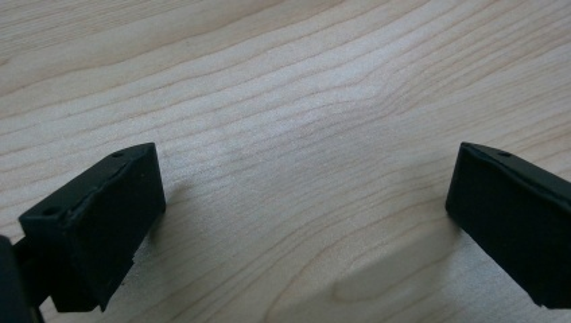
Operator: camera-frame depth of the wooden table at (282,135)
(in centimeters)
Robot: The depth is 11.1 cm.
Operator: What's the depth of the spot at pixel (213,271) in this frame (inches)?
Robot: Approximately 3.7 in.
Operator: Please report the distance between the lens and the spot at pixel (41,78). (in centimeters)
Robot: Close to 11.9 cm.
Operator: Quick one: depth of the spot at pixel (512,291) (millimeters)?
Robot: I'd say 93 mm.
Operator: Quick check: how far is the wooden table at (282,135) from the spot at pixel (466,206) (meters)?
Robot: My estimate is 0.064 m.
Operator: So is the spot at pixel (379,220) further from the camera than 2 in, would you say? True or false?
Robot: true
